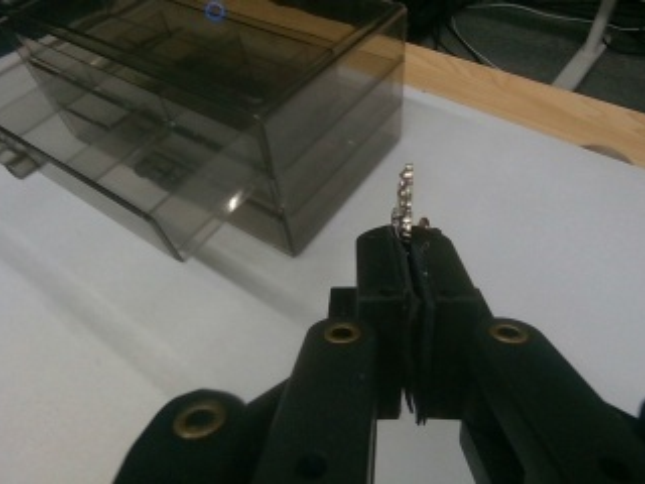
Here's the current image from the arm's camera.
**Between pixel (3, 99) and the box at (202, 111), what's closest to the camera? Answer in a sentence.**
The box at (202, 111) is in front.

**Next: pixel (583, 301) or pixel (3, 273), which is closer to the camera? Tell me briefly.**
Pixel (583, 301), by the look of it.

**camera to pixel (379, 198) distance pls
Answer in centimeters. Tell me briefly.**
Roughly 30 cm from the viewpoint.

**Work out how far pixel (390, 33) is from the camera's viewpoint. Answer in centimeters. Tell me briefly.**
25 cm, roughly.

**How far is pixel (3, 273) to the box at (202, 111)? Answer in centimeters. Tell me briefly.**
approx 18 cm

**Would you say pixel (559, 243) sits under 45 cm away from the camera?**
yes

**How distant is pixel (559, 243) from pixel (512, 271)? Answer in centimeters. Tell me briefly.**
Approximately 4 cm.

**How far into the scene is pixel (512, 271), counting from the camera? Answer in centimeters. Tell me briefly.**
Depth: 26 cm.

